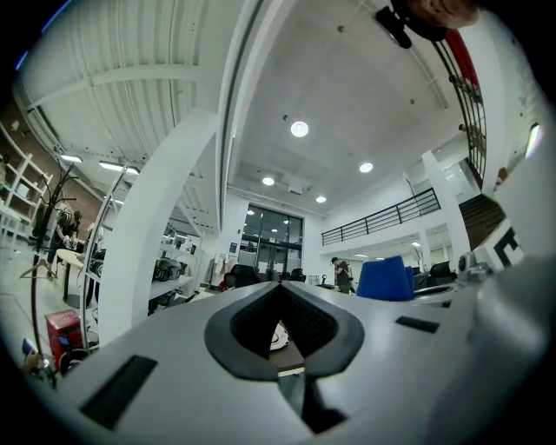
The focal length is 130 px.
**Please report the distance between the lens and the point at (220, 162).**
1.95 m

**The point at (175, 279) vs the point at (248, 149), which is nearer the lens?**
The point at (175, 279)

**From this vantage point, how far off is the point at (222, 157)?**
1.91 m

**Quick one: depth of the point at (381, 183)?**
5.01 m

